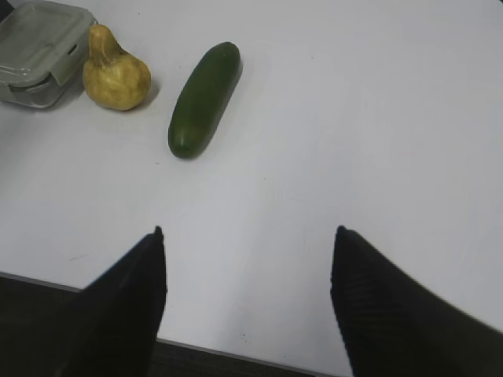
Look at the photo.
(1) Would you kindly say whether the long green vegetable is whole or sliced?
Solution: Whole.
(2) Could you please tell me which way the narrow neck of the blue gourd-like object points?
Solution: Away from the gripper, but it's yellowish-brown, not blue.
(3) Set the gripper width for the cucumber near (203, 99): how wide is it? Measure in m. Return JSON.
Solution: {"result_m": 0.055}
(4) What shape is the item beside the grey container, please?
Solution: Pear-like, with a round base and narrow neck.
